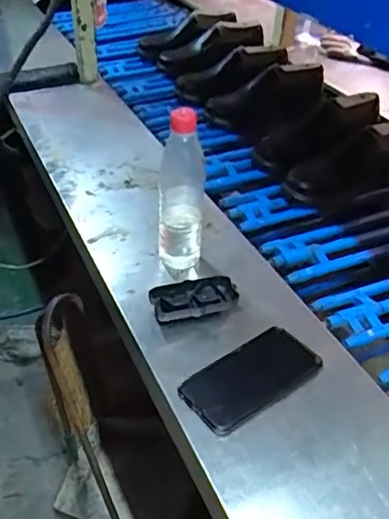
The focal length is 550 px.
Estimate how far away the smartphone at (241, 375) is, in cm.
64.4
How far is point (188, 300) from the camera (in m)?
0.72
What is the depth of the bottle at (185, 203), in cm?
73.3
